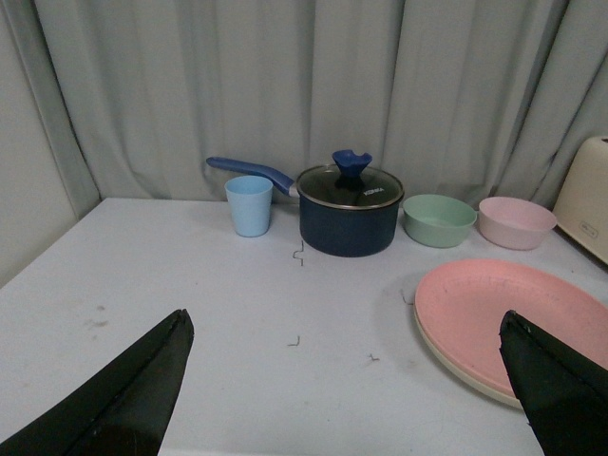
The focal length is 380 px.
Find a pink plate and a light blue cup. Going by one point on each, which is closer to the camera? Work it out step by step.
Pink plate: at (465, 296), depth ≈ 49.7 cm
Light blue cup: at (248, 192), depth ≈ 64.0 cm
Comparison: 49.7 < 64.0
Answer: pink plate
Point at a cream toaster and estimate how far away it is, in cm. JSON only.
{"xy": [581, 206], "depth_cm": 61.0}
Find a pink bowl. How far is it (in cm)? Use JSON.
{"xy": [503, 230], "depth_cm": 60.5}
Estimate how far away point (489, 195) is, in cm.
70.3
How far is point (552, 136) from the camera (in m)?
0.625
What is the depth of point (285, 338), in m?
0.437
